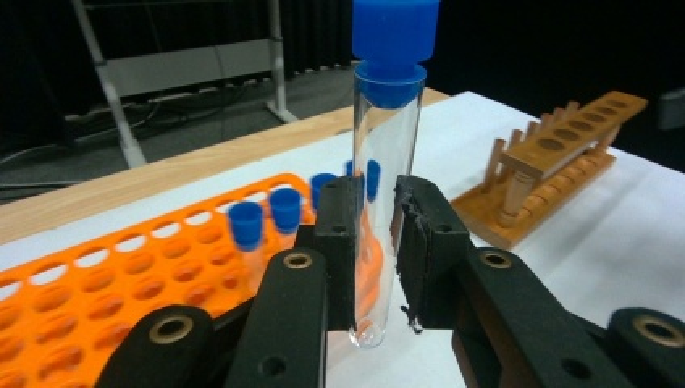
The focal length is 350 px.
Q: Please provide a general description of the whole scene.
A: A black gripper holds a clear tube with a blue top above a table with a white surface and a wooden edge. An orange rack with round holes and several blue-capped tubes stands on the left, and a wooden rack stands on the right. The background is dark, with a light-coloured metal frame standing on a grey floor.
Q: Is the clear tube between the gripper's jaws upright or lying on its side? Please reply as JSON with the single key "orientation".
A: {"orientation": "upright"}
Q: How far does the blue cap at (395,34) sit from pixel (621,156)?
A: ~52.2 cm.
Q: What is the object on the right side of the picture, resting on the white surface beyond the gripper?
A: It is a wooden test tube rack with round holes along its top.
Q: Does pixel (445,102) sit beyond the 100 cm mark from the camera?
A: No.
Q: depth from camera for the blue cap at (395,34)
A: ~5.9 cm.
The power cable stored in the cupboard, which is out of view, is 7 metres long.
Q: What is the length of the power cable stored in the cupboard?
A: 7 metres
